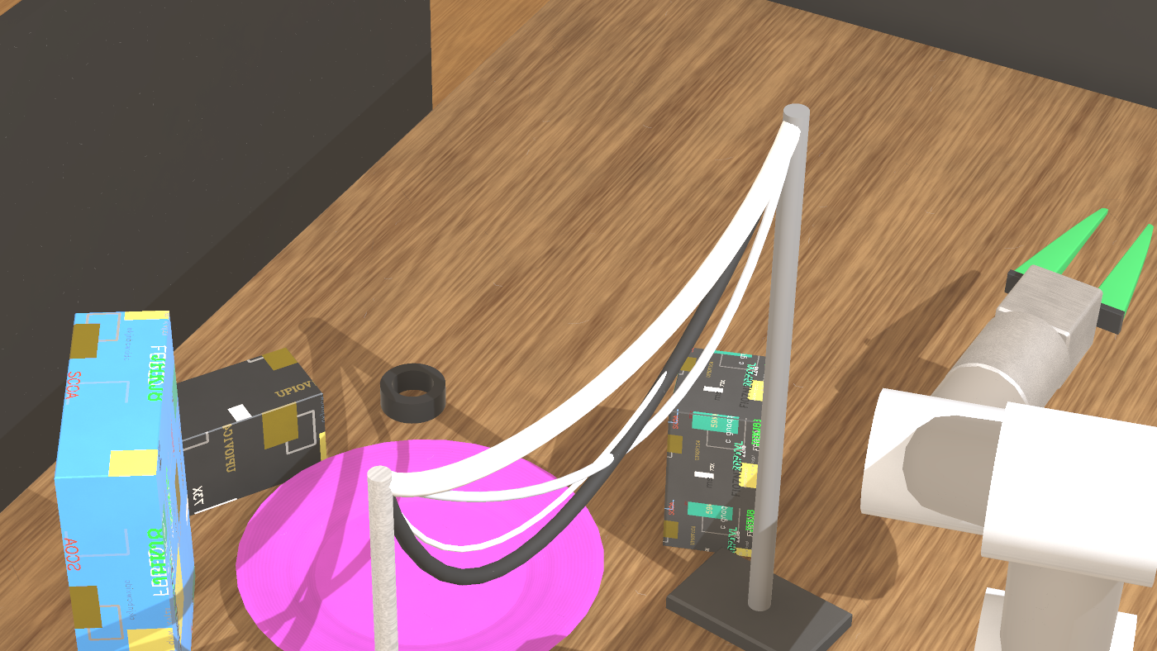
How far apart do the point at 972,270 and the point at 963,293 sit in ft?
0.111

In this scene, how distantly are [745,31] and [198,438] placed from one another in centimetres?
80.7

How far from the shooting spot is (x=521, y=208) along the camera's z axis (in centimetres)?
228.4

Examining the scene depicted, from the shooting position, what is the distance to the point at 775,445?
1785 mm

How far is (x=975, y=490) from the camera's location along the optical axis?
1552 mm

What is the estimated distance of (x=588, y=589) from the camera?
189.0 cm

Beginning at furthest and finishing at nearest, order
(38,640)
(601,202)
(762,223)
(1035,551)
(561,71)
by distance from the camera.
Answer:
(561,71)
(601,202)
(38,640)
(762,223)
(1035,551)

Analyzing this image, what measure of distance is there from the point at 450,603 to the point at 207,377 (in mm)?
257

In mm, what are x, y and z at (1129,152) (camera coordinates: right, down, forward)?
(483, -152, 2365)

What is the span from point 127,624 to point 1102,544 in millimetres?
642

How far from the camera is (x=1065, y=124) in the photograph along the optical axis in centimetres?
239.9

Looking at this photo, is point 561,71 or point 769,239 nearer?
point 769,239

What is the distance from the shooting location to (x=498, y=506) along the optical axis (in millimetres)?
1971

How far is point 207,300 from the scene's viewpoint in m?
2.569

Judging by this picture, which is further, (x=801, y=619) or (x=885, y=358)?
(x=885, y=358)

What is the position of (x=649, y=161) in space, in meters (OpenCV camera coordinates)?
(0.061, -0.143, 2.343)

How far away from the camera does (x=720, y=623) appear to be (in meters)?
1.868
